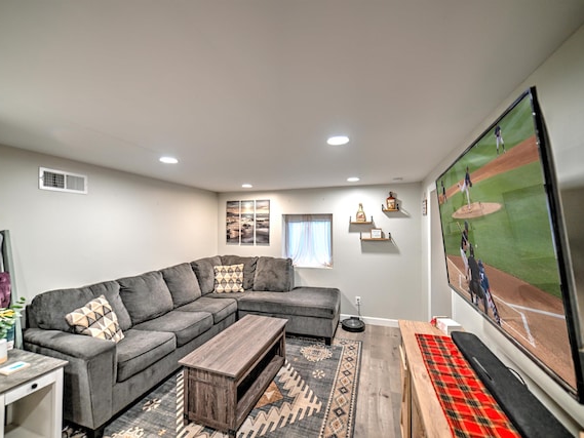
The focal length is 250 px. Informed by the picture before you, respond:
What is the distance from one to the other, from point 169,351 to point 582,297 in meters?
2.96

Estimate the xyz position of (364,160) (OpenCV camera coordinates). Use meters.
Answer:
(0.77, -0.63, 2.65)

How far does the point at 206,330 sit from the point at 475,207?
308 cm

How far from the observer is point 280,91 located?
4.12ft

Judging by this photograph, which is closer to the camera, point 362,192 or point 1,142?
point 1,142

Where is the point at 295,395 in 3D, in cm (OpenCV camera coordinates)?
(2, 168, 233)

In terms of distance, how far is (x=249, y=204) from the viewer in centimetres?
497

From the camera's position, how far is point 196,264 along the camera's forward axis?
13.7ft

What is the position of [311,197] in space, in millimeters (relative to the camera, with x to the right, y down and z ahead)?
(346, -402, 4583)

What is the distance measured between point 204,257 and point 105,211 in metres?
2.10

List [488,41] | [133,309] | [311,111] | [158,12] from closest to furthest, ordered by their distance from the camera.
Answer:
[158,12] → [488,41] → [311,111] → [133,309]

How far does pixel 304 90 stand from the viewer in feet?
4.09

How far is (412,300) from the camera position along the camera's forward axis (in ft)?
13.2

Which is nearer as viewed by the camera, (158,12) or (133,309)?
(158,12)

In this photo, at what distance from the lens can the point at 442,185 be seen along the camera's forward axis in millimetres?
1829

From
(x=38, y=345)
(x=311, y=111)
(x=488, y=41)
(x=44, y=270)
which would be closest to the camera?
(x=488, y=41)

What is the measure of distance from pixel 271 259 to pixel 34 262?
3091mm

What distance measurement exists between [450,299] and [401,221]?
155cm

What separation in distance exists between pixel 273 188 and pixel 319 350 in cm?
275

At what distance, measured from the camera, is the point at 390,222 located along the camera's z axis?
4.15 meters

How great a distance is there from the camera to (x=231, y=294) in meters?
4.11

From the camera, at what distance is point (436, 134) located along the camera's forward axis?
1.92m

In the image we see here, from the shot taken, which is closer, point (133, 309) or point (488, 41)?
point (488, 41)
